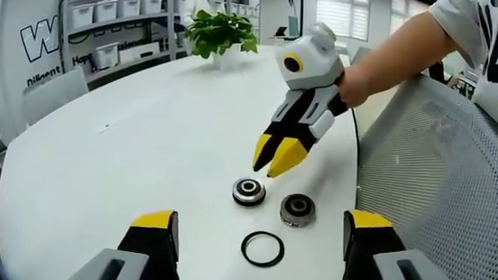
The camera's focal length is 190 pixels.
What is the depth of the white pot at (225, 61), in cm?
95.0
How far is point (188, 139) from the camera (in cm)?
35.9
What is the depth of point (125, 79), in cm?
83.3
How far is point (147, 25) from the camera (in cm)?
213.3
